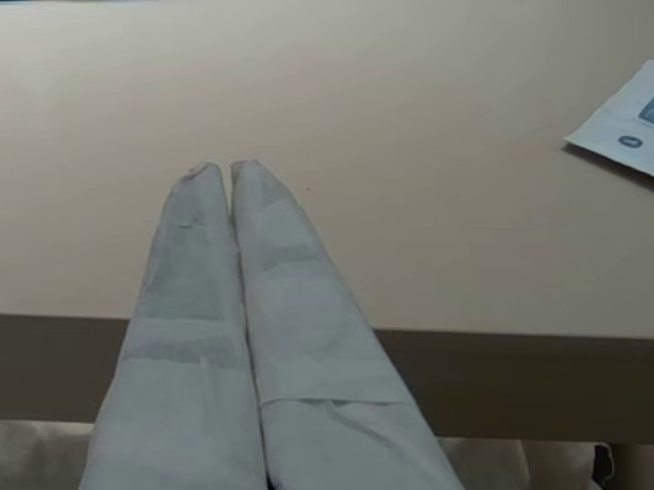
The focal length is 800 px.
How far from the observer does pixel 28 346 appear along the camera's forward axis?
14.07 inches

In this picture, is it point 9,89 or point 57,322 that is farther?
point 9,89

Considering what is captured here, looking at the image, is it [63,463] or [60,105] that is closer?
[60,105]

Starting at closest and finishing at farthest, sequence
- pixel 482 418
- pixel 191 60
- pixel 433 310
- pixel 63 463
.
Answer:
pixel 433 310, pixel 482 418, pixel 191 60, pixel 63 463

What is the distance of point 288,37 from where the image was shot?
543 mm

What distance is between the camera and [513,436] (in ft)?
1.458

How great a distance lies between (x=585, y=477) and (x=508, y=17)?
39.8 centimetres

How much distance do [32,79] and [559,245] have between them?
0.313 m

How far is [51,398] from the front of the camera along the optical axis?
39.0cm

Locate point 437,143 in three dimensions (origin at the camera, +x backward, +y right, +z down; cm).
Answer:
(-47.8, 5.9, -5.8)

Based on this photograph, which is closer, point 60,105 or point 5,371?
point 5,371

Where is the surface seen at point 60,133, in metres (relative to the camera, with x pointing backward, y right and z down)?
(-0.437, -0.151, -0.064)

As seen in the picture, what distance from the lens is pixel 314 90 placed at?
500 mm

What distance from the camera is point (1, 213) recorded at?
0.385 m

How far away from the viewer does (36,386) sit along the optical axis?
381 mm

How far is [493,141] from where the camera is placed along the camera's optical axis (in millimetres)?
485

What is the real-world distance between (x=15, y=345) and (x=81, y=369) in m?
0.035

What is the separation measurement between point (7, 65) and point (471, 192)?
289 mm

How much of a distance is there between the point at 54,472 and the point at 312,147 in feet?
1.290

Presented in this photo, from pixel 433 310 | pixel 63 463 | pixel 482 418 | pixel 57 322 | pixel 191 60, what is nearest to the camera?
pixel 57 322

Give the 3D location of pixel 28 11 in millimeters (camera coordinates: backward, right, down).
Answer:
(-528, -207, -163)

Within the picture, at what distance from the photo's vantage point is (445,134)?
1.590 ft

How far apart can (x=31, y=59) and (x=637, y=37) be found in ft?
1.333
